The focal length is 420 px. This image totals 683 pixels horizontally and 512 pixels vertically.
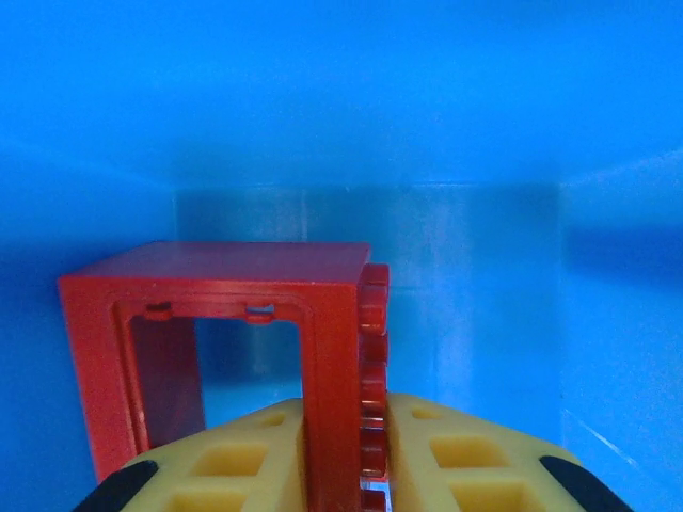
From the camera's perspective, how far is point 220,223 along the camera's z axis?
0.429 ft

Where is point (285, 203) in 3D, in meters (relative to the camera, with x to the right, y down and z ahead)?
(-0.018, -0.017, 0.131)

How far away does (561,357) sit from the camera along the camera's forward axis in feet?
0.422

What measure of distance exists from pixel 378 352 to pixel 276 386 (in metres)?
0.061

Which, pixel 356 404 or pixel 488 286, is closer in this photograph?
pixel 356 404

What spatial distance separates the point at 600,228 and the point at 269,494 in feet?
0.345

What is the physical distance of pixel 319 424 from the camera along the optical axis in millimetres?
77

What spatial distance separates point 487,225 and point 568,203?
0.025m

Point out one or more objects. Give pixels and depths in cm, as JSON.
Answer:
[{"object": "red open frame lego", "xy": [215, 293], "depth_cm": 7.3}]

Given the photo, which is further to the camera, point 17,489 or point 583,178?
point 583,178

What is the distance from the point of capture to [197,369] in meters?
0.111

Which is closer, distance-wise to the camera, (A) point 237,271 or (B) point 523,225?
(A) point 237,271

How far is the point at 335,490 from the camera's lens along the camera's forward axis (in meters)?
0.079

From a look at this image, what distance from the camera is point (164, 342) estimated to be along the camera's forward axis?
0.093m

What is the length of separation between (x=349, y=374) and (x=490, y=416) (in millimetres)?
83

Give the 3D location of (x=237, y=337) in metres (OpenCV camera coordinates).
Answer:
(-0.033, 0.026, 0.131)

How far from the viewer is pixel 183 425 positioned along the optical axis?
10.3cm

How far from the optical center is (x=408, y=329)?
133mm
